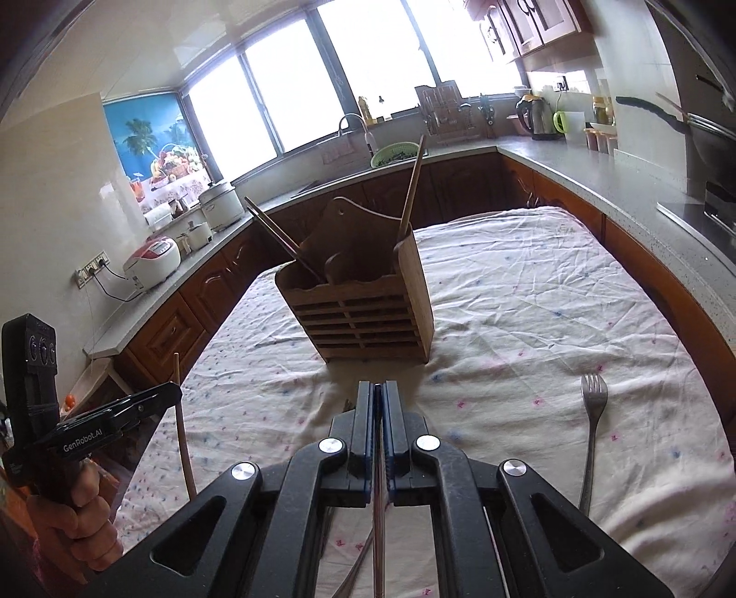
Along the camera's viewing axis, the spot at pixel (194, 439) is 32 centimeters out.
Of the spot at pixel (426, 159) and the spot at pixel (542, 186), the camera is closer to the spot at pixel (542, 186).
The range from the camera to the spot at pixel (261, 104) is 167 centimeters.
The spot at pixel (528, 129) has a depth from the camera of 104 centimeters.
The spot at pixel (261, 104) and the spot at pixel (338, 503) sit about 253 centimeters from each other.
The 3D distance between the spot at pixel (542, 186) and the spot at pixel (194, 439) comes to 108 centimeters.
